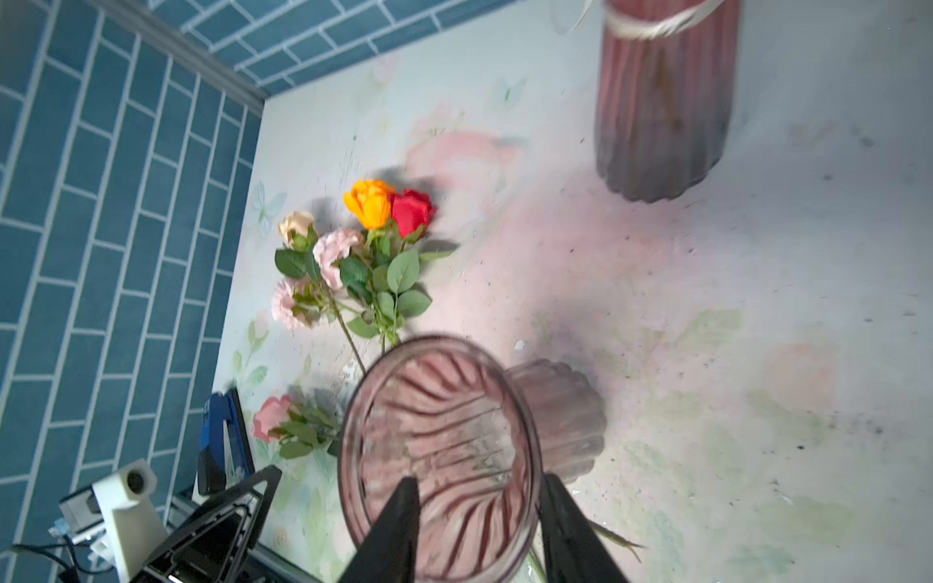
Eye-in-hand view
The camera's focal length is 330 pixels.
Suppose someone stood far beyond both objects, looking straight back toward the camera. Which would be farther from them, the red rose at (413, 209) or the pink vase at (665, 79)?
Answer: the pink vase
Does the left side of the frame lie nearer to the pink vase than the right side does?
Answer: no
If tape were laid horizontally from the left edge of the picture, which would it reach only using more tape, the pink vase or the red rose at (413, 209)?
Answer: the pink vase
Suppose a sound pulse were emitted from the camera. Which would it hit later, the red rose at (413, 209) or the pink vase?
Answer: the red rose
